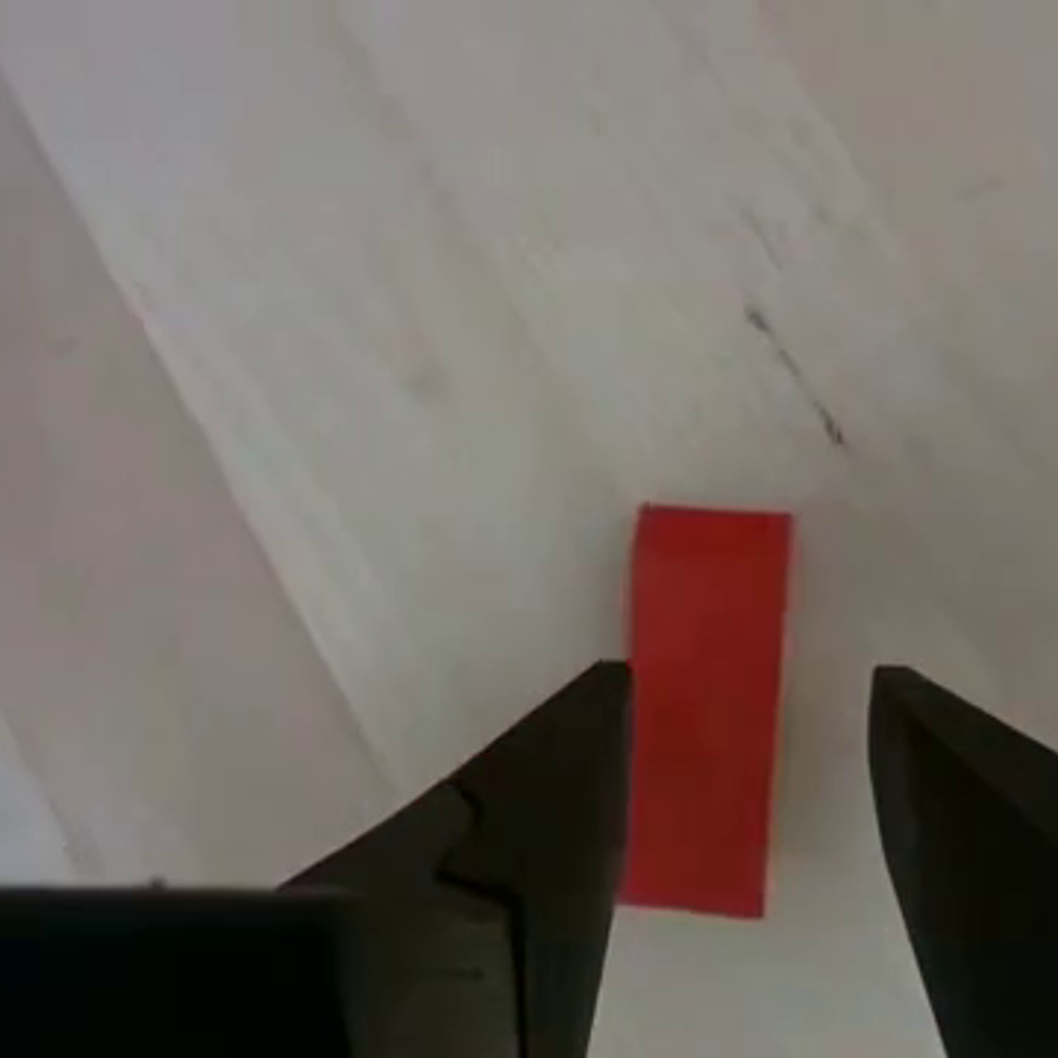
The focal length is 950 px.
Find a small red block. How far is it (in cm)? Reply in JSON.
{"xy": [706, 700], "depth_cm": 11.6}
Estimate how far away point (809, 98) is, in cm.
11.9
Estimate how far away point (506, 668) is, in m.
0.126
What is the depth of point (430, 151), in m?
0.127
